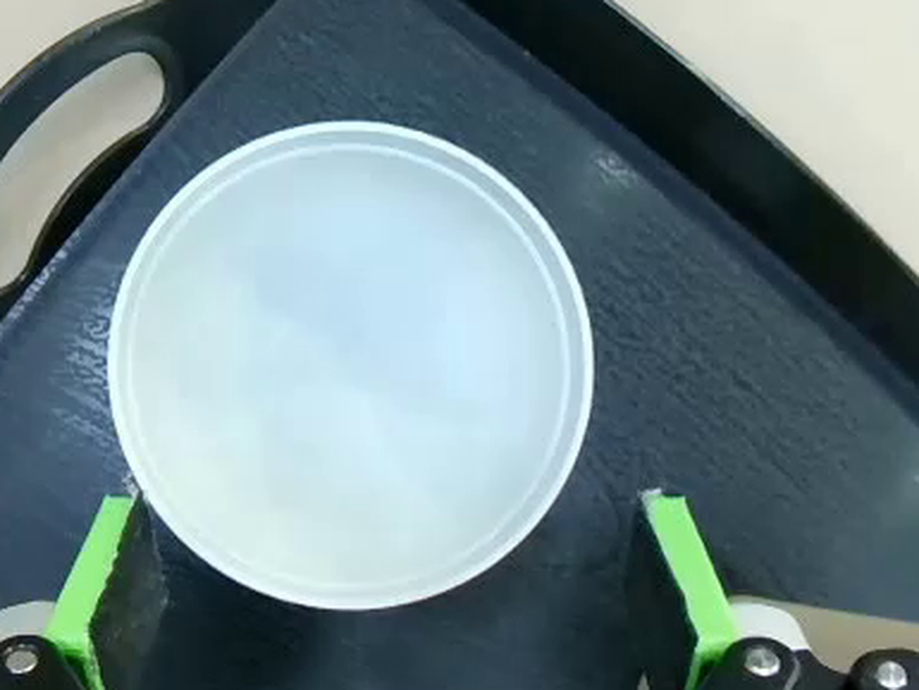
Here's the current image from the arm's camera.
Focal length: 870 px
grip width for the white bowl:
11 centimeters
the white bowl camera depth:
24 centimeters
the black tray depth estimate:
27 centimeters
